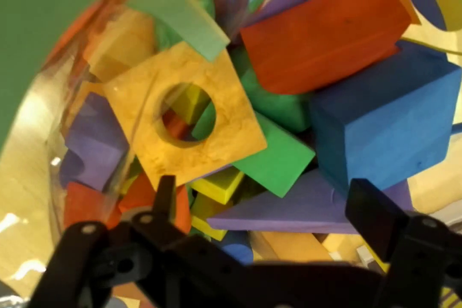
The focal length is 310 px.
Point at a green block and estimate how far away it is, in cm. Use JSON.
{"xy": [284, 108], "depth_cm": 22.3}
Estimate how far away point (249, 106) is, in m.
0.178
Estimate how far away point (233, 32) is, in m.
0.161
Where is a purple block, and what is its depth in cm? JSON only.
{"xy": [96, 142], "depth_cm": 20.6}
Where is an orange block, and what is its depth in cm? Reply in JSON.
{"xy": [310, 45], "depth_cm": 16.9}
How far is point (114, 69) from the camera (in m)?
0.195
